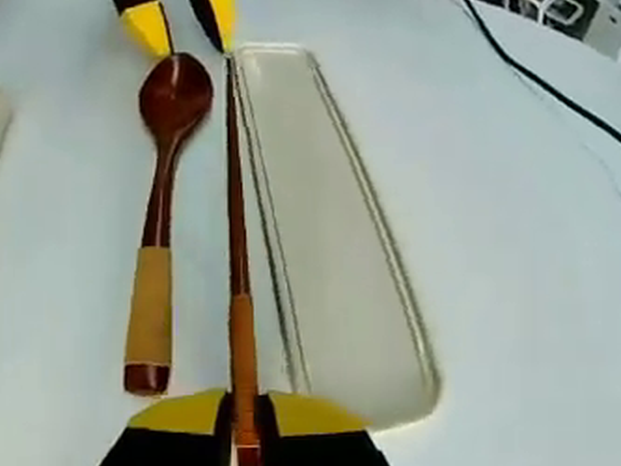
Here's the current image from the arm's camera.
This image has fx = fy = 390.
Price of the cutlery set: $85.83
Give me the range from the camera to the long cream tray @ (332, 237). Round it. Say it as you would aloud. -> seventeen centimetres
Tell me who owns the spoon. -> Can't tell from the photo.
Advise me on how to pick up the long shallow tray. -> Grip it by the rim and keep it level.
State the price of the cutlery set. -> The cutlery set costs $85.83.
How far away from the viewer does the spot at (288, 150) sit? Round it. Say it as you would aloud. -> twenty centimetres
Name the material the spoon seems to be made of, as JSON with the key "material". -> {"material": "wood"}
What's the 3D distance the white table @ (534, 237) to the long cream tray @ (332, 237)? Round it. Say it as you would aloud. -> thirteen centimetres
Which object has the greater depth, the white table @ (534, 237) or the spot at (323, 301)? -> the white table @ (534, 237)
